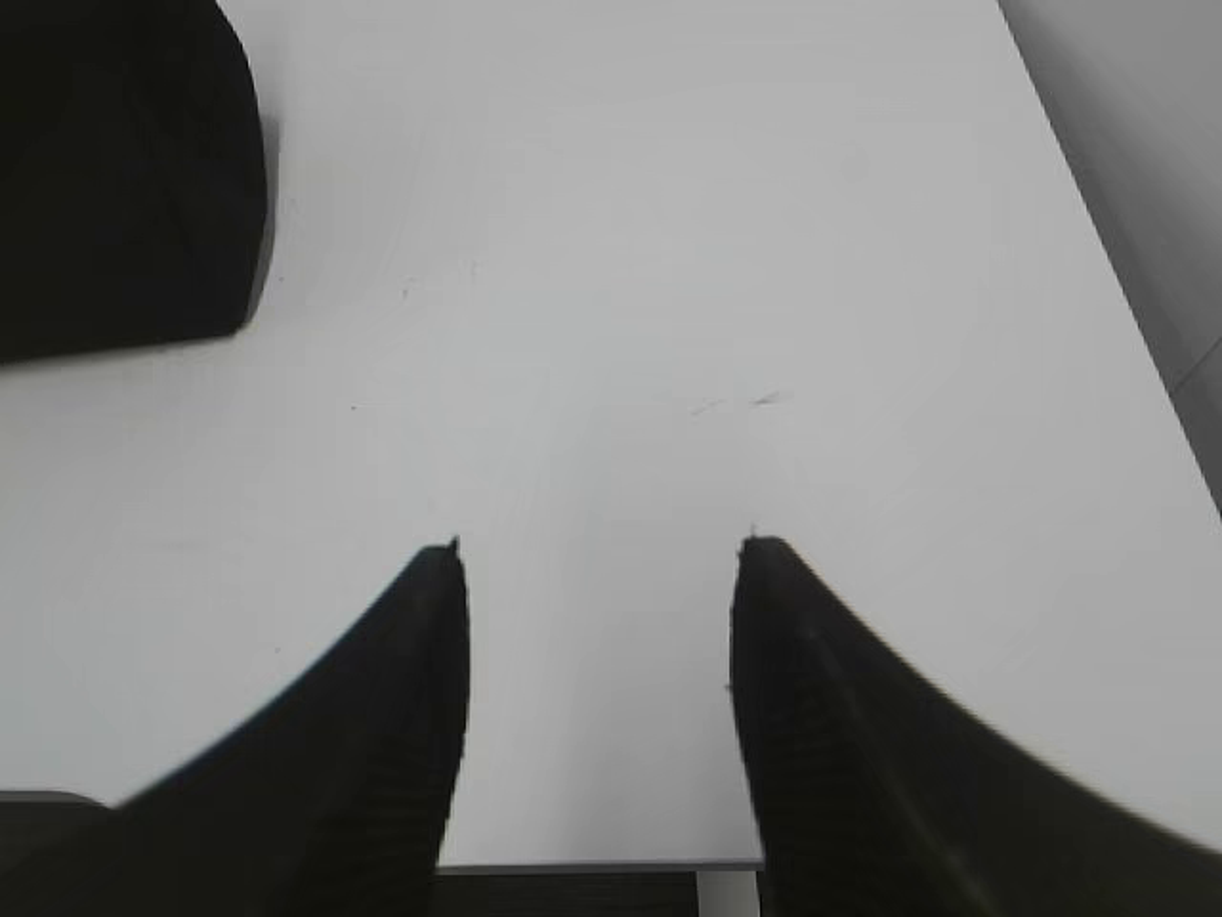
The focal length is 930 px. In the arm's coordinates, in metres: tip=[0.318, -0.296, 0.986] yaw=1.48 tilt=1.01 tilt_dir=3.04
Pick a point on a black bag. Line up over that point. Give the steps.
Black bag: pixel (134, 180)
Going straight down, the gripper lands at: (590, 876)
Gap right in the picture ≈ -0.165 m
Gap up in the picture ≈ 0.222 m
Picture right, in the arm's axes = (cos(yaw), sin(yaw)) = (cos(1.48), sin(1.48)) = (0.091, 0.996)
Picture up, in the arm's axes = (-sin(yaw), cos(yaw)) = (-0.996, 0.091)
Move = gap right · picture right + gap up · picture up = -0.165 · (0.091, 0.996) + 0.222 · (-0.996, 0.091) = (-0.236, -0.144) m
New position = tip + move = (0.318, -0.296) + (-0.236, -0.144) = (0.082, -0.440) m
Length of the move = √((-0.236)² + (-0.144)²) = 0.276 m
Lined up before moving (within 0.02 m)? 0.276 ≥ 0.02, so no
